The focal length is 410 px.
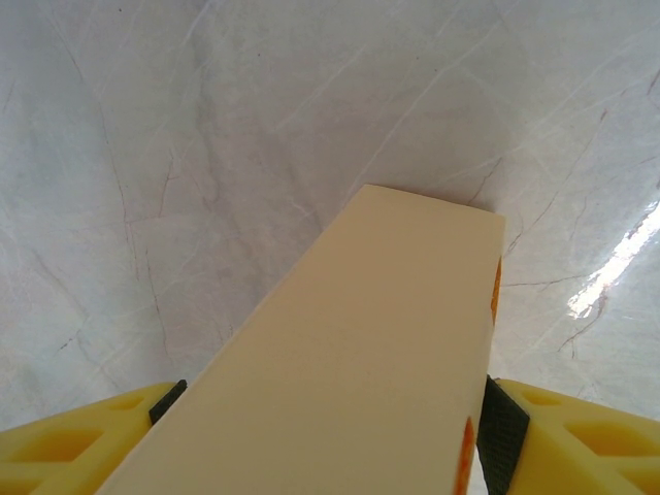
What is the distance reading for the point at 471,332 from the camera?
0.076 metres

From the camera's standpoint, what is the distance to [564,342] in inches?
5.07

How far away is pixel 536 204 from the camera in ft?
0.353

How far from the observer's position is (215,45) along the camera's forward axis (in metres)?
0.109

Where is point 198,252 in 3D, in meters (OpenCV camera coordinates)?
(-0.048, 0.001, 0.154)

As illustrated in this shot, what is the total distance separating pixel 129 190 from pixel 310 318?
0.104m

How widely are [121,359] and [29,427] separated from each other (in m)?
0.160

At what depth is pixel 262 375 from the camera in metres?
0.068

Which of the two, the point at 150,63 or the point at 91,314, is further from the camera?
the point at 91,314

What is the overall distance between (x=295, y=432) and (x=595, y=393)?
125 mm

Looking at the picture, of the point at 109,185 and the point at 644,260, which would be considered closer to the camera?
the point at 644,260

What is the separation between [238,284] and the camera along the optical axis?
0.516ft

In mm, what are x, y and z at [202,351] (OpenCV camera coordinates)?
(-57, 48, 188)

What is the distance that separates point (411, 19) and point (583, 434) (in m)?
0.092

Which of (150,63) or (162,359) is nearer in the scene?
(150,63)

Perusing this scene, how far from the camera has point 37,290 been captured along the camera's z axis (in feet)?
0.662

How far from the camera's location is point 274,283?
5.95 inches
